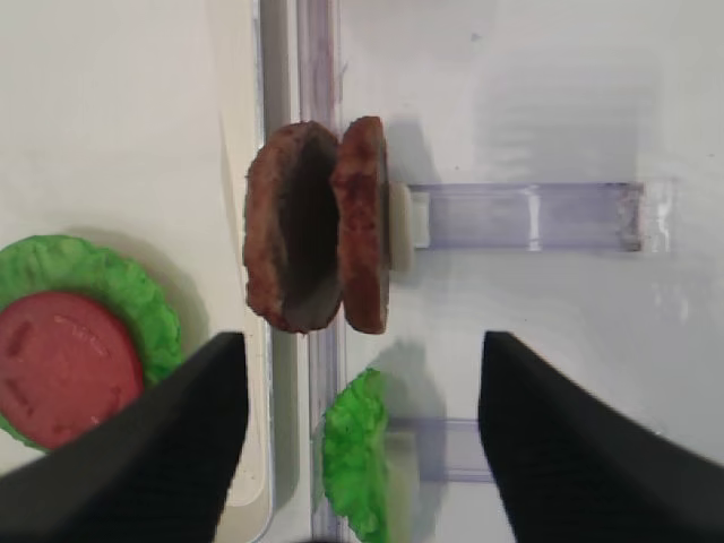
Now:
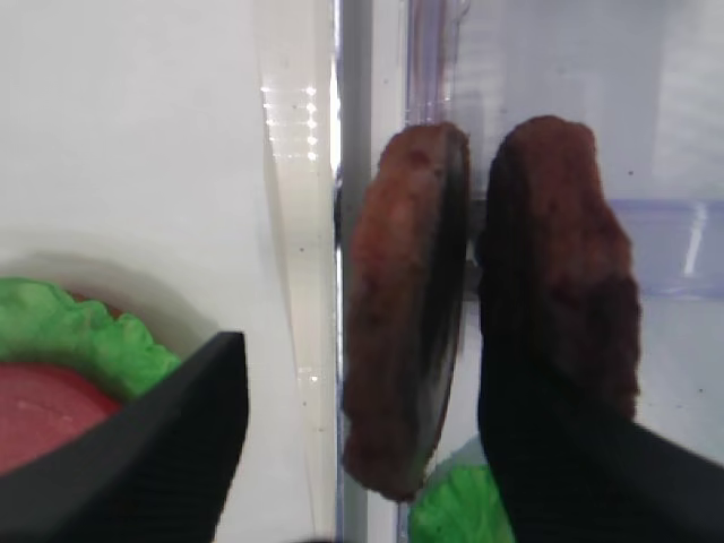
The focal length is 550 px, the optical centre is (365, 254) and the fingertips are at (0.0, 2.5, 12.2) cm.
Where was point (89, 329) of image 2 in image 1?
[104, 267]
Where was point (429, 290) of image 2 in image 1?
[288, 197]
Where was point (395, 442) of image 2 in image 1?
[269, 277]
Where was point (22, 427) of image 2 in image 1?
[56, 335]
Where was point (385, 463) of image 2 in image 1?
[264, 291]
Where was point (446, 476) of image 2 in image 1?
[350, 384]
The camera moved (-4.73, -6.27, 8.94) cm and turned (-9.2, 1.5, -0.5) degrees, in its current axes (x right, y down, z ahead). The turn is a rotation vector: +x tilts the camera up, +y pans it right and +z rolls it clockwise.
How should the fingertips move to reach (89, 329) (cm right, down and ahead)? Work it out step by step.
Match in image 1: (104, 267)
Lens distortion: small
With the camera's turn undone = (104, 267) rotated by (9.2, -1.5, 0.5) degrees = (84, 175)
Disparity in y = 175 − 329 = -154 px
Pixels from centre = 175 − 254 = -79 px
Depth = (focal length × move down − pixels from centre × move ahead) ÷ disparity = (550 × (-6.27) − (-79) × 8.94) ÷ (-154) = (-3448.5 − (-706.26)) ÷ (-154) = -2742.24 ÷ (-154) = 17.8 cm
Right of the camera = (x − centre x) × depth ÷ focal length = (89 − 365) × 17.8 ÷ 550 = -8.9 cm
Down from the camera = (y − centre y) × depth ÷ focal length = (329 − 254) × 17.8 ÷ 550 = 2.4 cm
Offset = (right, down, depth) − fingertips = (-8.9, 2.4, 17.8) − (0.0, 2.5, 12.2) = (-8.9, -0.1, 5.6) cm
If I closed now, would that point be between the fingertips? no
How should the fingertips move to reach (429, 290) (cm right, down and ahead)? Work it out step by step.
Match in image 1: (288, 197)
Lens distortion: small
With the camera's turn undone = (288, 197) rotated by (9.2, -1.5, 0.5) degrees = (272, 104)
Disparity in y = 104 − 290 = -186 px
Pixels from centre = 104 − 254 = -150 px
Depth = (focal length × move down − pixels from centre × move ahead) ÷ disparity = (550 × (-6.27) − (-150) × 8.94) ÷ (-186) = (-3448.5 − (-1341)) ÷ (-186) = -2107.5 ÷ (-186) = 11.3 cm
Right of the camera = (x − centre x) × depth ÷ focal length = (429 − 365) × 11.3 ÷ 550 = 1.3 cm
Down from the camera = (y − centre y) × depth ÷ focal length = (290 − 254) × 11.3 ÷ 550 = 0.7 cm
Offset = (right, down, depth) − fingertips = (1.3, 0.7, 11.3) − (0.0, 2.5, 12.2) = (1.3, -1.8, -0.9) cm
If I closed now, would that point be between the fingertips? no
